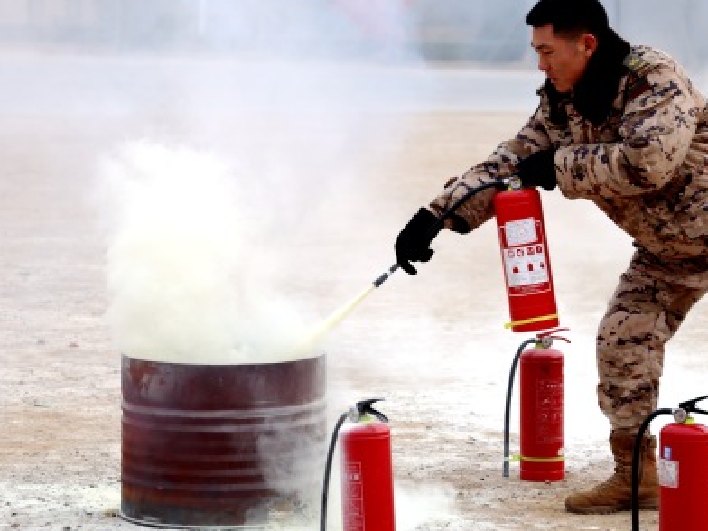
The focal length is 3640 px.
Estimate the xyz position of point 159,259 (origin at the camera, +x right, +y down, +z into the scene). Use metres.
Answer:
(-0.71, -0.02, 13.30)

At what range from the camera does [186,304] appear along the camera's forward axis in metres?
13.1

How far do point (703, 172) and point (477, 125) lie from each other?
3607 cm

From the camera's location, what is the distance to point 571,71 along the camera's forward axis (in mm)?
12519

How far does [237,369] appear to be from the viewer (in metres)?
12.2

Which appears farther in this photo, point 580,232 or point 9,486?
point 580,232

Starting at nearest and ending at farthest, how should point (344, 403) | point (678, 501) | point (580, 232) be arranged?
point (678, 501)
point (344, 403)
point (580, 232)

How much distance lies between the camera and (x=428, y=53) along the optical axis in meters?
63.4

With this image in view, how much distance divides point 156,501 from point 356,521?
170 centimetres

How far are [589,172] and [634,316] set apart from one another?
1095 millimetres

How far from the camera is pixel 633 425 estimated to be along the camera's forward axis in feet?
43.3

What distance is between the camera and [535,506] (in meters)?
13.4

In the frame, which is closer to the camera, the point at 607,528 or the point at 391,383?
the point at 607,528

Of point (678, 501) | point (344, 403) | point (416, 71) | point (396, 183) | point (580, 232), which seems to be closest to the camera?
point (678, 501)

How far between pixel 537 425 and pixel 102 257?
46.2 ft

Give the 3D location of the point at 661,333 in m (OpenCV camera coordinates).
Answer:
(1.11, 0.24, 13.12)

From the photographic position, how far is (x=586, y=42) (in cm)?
1245

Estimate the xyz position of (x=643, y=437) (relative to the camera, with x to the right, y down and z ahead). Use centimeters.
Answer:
(103, 61, 1297)

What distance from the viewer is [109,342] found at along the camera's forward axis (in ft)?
68.2

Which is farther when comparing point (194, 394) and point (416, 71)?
point (416, 71)

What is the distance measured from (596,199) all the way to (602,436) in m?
3.76

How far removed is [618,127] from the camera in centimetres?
1246

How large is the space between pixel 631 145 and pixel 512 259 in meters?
0.63
